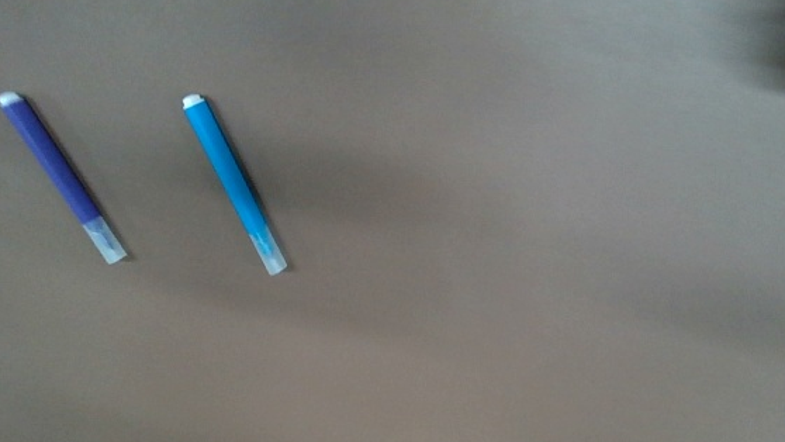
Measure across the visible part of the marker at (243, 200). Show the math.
Physical span ≈ 13.1 cm
Edge pixels: (190, 95), (279, 271)
Span in the image = sqrt((279 - 190)^2 + (271 - 95)^2) = 197 px
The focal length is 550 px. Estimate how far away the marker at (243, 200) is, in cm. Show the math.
Distance from the camera = focal length * physical span / span in the image = 550 * 13.1 / 197 = 36.6 cm
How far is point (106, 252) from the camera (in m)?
0.418
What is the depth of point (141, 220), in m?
0.412
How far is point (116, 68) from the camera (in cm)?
35.6
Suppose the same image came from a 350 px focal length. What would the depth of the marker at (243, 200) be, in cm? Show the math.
Distance from the camera = focal length * physical span / span in the image = 350 * 13.1 / 197 = 23.3 cm
